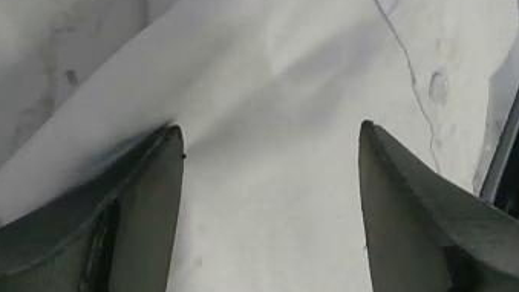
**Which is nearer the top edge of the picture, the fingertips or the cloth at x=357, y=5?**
the cloth at x=357, y=5

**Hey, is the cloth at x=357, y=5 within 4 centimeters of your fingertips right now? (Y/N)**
N

